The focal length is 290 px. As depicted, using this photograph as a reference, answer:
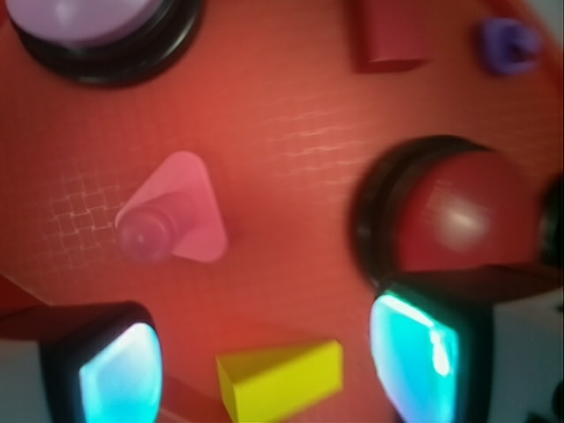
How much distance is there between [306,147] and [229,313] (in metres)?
0.088

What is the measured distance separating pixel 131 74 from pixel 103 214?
62 mm

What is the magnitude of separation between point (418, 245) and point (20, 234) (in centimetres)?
17.3

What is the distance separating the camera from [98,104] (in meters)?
0.123

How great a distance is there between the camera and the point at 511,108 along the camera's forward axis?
5.69 inches

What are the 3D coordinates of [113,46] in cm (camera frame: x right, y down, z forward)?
(-5.8, -6.3, 10.3)

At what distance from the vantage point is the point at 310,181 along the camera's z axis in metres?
0.137

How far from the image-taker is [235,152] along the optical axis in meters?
0.132

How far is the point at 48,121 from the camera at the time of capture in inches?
4.79

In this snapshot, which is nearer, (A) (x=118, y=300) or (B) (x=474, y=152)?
(B) (x=474, y=152)

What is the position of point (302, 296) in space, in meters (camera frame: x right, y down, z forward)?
(0.017, 0.040, 0.144)

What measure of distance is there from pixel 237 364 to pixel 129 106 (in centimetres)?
12.9

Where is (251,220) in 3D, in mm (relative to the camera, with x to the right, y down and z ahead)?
(-8, 2, 137)

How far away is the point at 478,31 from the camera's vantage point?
0.137 m

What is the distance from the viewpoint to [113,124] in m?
0.125

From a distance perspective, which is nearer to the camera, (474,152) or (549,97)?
(474,152)

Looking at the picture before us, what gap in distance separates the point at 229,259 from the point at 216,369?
58mm

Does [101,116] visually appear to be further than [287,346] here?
No

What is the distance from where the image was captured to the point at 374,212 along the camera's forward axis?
0.407ft

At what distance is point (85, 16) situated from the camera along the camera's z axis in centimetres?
9.2

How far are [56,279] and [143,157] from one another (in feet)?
0.233
